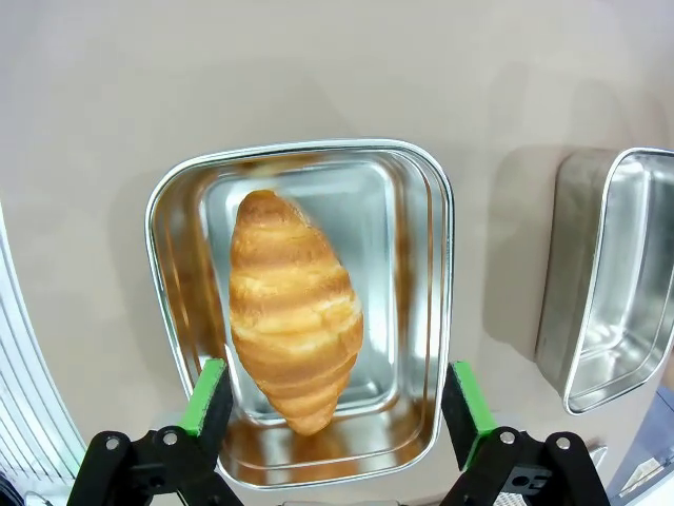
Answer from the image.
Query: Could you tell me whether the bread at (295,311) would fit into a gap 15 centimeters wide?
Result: yes
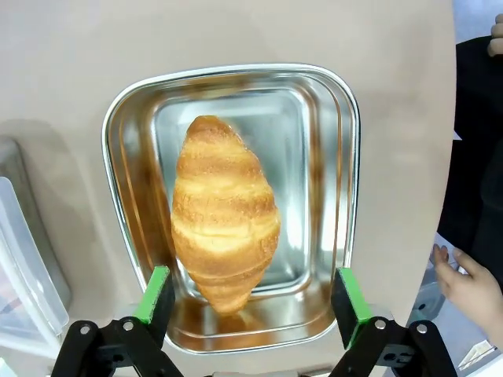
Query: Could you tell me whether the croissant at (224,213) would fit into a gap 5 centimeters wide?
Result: no
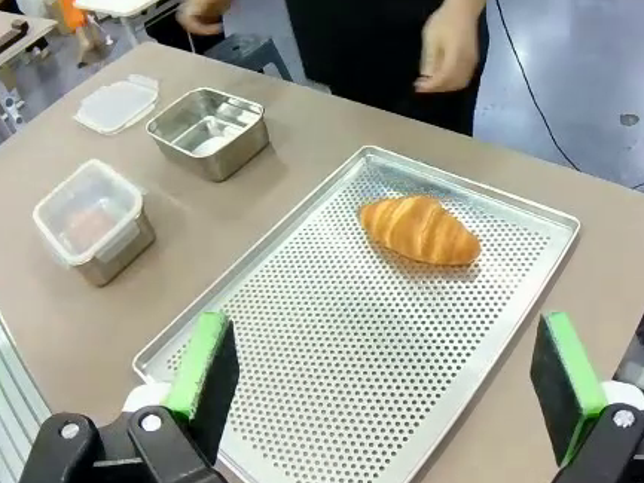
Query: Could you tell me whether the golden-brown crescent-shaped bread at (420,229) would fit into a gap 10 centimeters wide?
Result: yes
